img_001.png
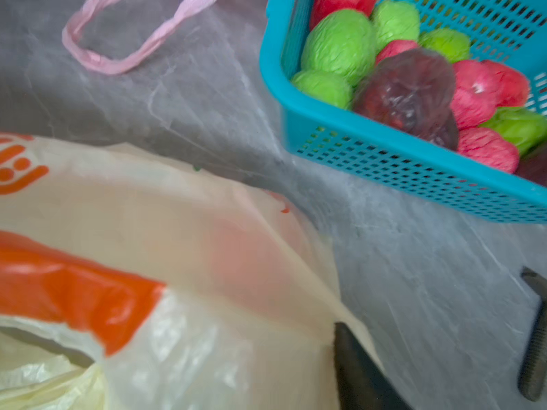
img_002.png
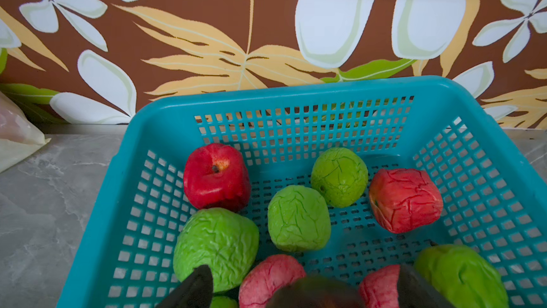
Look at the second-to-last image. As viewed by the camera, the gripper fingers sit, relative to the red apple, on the left.
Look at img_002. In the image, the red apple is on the right.
